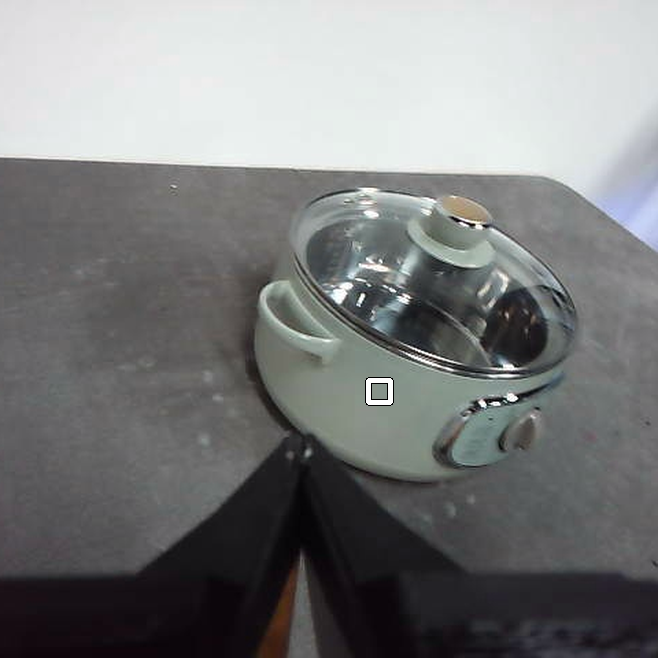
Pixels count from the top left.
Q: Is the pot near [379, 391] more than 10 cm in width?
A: Yes
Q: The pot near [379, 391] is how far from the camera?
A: Estimated at 42.3 cm.
